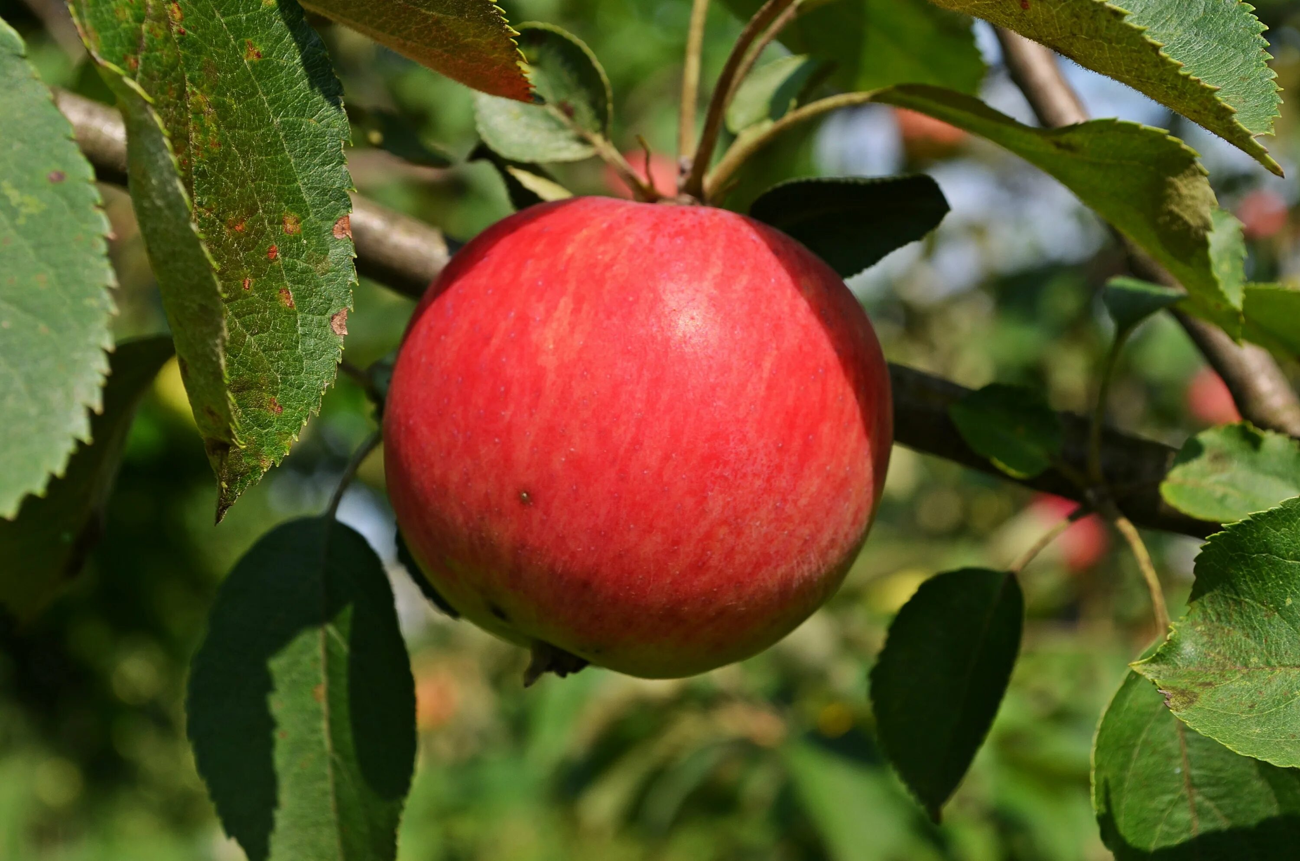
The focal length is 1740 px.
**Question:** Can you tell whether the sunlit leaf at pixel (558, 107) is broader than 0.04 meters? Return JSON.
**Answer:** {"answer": false}

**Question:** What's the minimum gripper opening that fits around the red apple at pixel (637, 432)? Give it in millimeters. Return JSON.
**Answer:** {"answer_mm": 67}

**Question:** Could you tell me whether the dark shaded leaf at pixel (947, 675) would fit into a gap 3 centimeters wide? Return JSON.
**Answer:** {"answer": true}

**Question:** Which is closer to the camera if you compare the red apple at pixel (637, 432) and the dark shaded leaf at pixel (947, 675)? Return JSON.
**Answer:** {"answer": "red apple"}

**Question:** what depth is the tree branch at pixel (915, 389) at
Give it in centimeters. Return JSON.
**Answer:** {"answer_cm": 28.8}

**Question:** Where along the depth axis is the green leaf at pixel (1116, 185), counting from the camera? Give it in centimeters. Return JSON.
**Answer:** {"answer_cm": 24.1}

